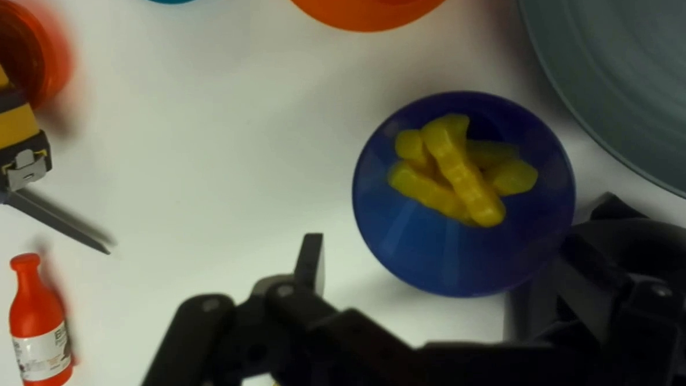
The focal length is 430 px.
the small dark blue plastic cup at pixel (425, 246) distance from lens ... 16.2 centimetres
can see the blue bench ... False
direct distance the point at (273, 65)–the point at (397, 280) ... 14.4 centimetres
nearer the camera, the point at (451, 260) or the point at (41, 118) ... The point at (451, 260)
